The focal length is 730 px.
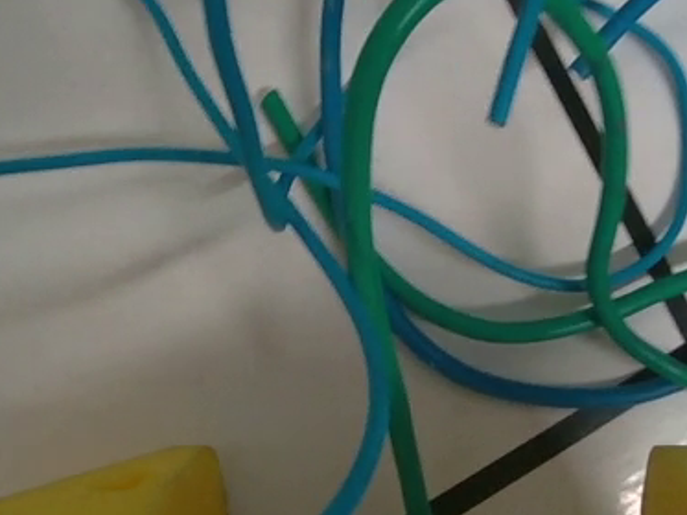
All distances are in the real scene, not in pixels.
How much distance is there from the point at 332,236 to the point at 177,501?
0.126 feet

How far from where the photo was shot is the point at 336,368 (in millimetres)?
101

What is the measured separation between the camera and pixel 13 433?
0.097 metres

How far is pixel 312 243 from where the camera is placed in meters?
0.101

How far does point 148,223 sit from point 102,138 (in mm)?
13

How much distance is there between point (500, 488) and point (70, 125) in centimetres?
7.7

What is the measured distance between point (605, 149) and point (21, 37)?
83 mm

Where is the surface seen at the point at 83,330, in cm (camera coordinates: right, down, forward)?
(-3.3, 0.9, 9.9)

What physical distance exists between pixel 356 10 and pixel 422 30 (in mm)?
10

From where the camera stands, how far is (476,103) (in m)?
0.106

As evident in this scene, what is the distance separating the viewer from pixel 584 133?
0.107m

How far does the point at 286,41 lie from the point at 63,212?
0.125ft

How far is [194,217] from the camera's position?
0.101 m

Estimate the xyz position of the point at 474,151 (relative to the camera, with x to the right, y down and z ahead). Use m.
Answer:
(0.019, -0.016, 0.105)

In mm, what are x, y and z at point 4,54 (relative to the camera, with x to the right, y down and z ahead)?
(-45, -27, 100)

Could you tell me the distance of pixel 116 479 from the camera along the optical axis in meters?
0.086

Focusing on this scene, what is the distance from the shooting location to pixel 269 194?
3.98 inches

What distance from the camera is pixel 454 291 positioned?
4.08 inches
